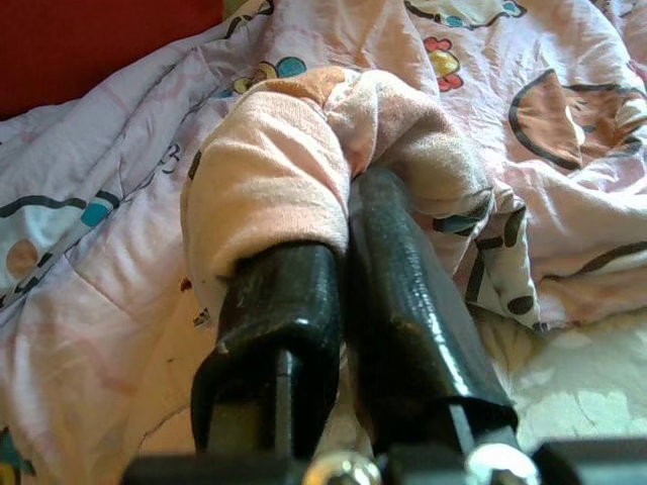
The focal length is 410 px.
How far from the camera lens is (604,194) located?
34.8cm

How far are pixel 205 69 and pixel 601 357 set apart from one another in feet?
1.872

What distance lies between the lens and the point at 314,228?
2.48 inches

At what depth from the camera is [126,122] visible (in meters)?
0.471

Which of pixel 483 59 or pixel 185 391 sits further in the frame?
pixel 483 59

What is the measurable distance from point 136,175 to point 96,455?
0.910 ft

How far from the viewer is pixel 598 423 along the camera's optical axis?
0.316 metres

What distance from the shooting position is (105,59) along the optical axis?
496mm

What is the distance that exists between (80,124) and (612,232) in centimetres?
53.8

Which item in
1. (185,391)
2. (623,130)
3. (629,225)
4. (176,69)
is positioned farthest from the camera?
(176,69)

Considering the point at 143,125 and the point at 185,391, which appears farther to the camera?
the point at 143,125

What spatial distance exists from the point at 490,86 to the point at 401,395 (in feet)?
1.894

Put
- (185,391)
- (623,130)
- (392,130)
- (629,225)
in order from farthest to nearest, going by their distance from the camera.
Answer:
(623,130) > (629,225) > (185,391) > (392,130)

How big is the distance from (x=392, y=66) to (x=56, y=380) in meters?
0.534

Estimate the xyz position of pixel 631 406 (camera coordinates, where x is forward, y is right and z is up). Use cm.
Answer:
(32.4, 25.2, -13.5)

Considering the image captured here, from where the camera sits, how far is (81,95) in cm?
50.1

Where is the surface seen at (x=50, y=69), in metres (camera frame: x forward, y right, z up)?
(0.444, -0.299, 0.189)

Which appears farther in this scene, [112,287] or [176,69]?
[176,69]

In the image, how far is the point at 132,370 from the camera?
325 mm

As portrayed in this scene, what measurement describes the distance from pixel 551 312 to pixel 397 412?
0.342 meters

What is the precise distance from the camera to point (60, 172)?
1.326 ft

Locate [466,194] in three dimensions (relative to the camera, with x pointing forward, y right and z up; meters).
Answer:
(0.114, 0.042, 0.013)

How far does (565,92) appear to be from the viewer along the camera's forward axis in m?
0.533
